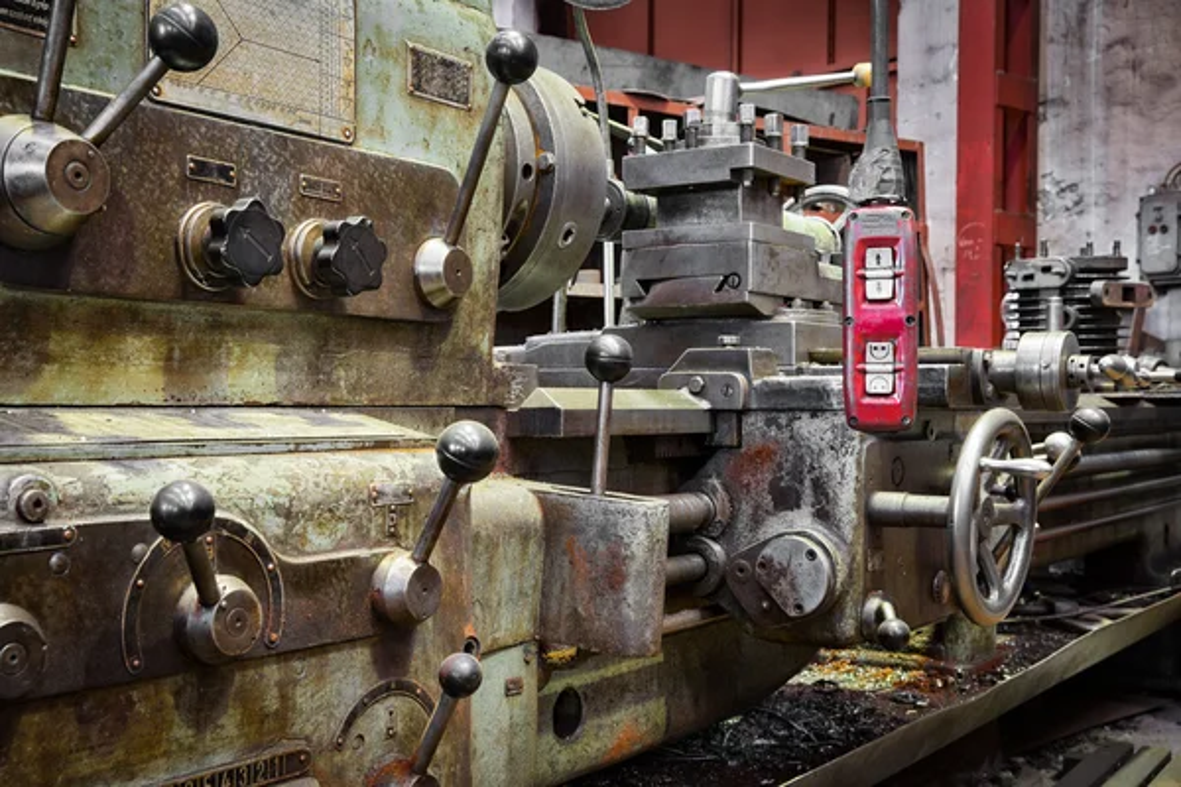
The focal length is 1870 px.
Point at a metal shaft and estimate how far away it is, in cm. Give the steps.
Position in the image: (477, 164)
Endpoints: (449, 244), (502, 83)
Size in the image = sqrt((502 - 449)^2 + (244 - 83)^2) = 169 px
Real size: about 15.6 cm
Depth = focal length * real size / size in the image = 1870 * 15.6 / 169 = 172.6 cm
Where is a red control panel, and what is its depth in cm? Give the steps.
Position in the image: (880, 319)
Endpoints: (880, 431), (882, 205)
Size in the image = sqrt((882 - 880)^2 + (431 - 205)^2) = 226 px
Real size: about 23.7 cm
Depth = focal length * real size / size in the image = 1870 * 23.7 / 226 = 196.1 cm
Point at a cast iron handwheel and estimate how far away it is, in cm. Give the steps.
Position in the image: (991, 518)
Endpoints: (985, 624), (998, 408)
Size in the image = sqrt((998 - 985)^2 + (624 - 408)^2) = 216 px
Real size: about 24.3 cm
Depth = focal length * real size / size in the image = 1870 * 24.3 / 216 = 210.4 cm
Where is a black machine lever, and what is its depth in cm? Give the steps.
Position in the image: (445, 250)
Endpoints: (432, 303), (518, 32)
Size in the image = sqrt((518 - 432)^2 + (303 - 32)^2) = 284 px
Real size: about 26.9 cm
Depth = focal length * real size / size in the image = 1870 * 26.9 / 284 = 177.1 cm
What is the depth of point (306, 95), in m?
1.68
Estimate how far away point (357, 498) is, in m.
1.57
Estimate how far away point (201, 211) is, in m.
1.59
